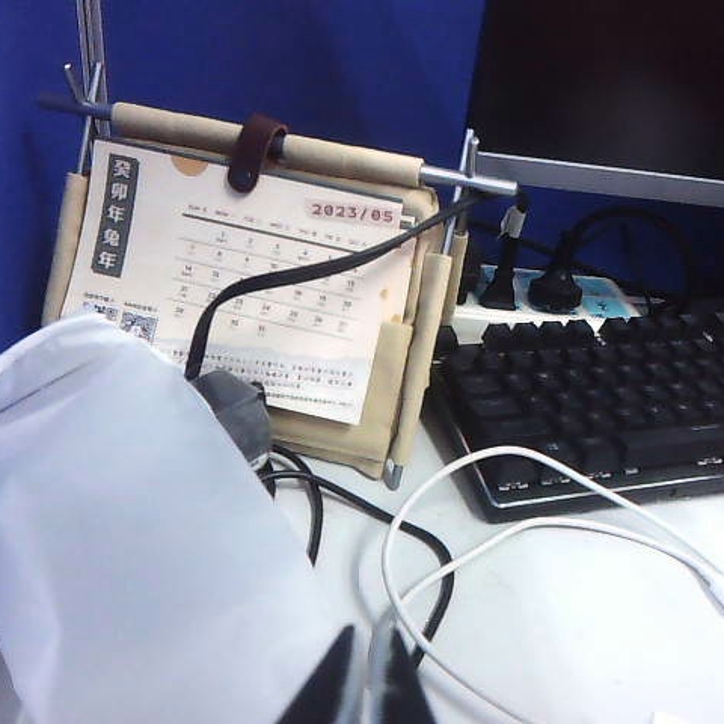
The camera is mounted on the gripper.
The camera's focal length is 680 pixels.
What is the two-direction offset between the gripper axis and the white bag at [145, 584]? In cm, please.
8.6 centimeters left, then 9.0 centimeters down.
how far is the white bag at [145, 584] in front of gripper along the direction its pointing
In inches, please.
3.7 inches.
